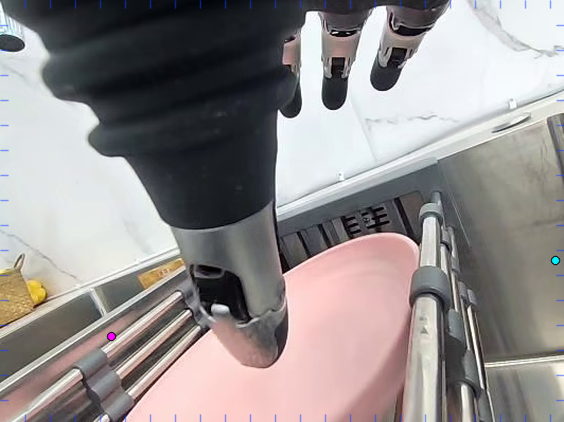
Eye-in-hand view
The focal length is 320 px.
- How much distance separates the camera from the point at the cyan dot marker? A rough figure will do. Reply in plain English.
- 242mm from the camera.
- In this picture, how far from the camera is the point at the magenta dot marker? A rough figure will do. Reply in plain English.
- Estimated at 250mm.
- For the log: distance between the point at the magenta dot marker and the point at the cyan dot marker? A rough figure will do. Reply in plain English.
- I'd say 345mm.
